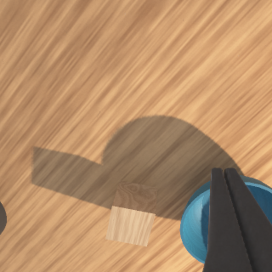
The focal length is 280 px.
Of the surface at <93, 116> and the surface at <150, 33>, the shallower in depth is the surface at <150, 33>.
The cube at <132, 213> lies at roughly 29 centimetres from the camera.
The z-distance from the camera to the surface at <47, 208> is 35 centimetres.
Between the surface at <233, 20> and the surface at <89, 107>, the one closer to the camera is the surface at <233, 20>.
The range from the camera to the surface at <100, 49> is 27 centimetres.
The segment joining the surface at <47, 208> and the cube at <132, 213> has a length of 12 centimetres.
